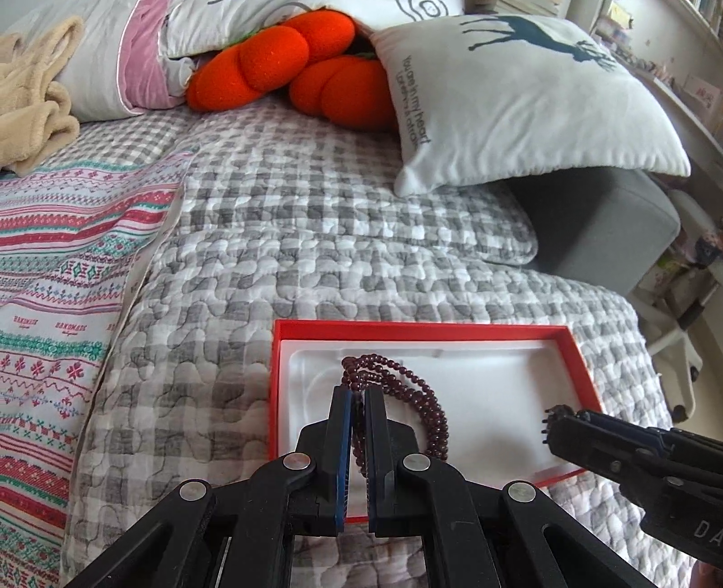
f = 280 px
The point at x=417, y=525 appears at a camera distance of 6.4 cm.
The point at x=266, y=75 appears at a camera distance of 44.8 cm.
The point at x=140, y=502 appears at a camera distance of 12.8 cm.
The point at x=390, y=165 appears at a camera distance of 43.7 cm.
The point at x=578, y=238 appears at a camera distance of 33.0 cm.
